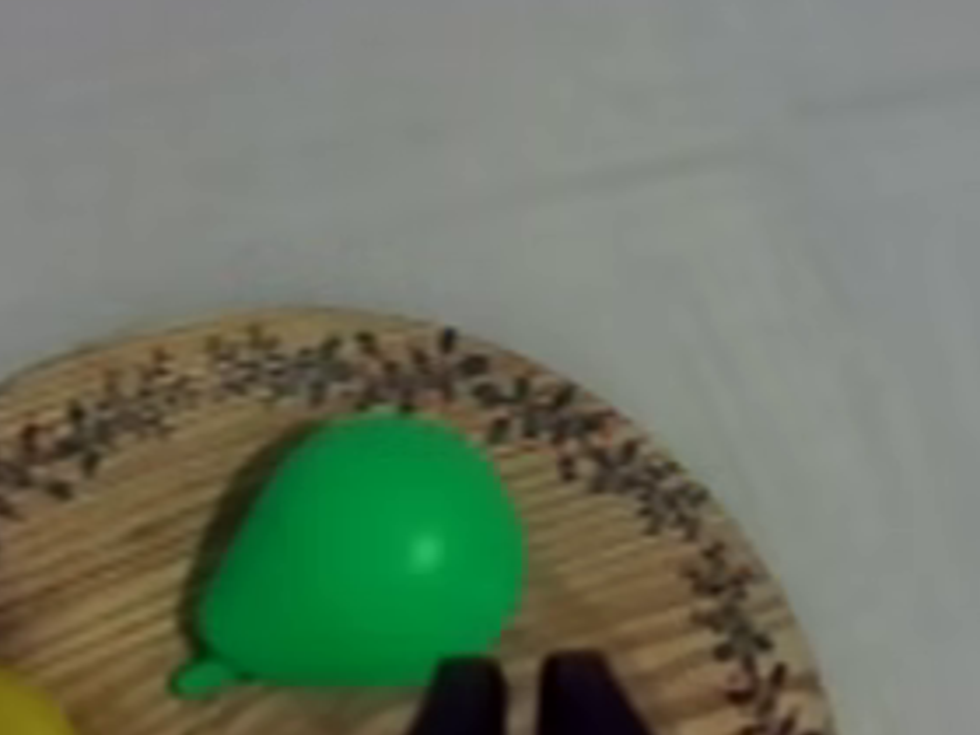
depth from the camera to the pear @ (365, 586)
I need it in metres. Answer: 0.337 metres, roughly.
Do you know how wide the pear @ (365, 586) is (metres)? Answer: I'd put it at 0.078 metres.
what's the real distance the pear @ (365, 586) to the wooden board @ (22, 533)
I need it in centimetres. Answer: Roughly 9.8 centimetres.
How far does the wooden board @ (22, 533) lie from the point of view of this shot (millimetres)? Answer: The wooden board @ (22, 533) sits about 353 millimetres away.
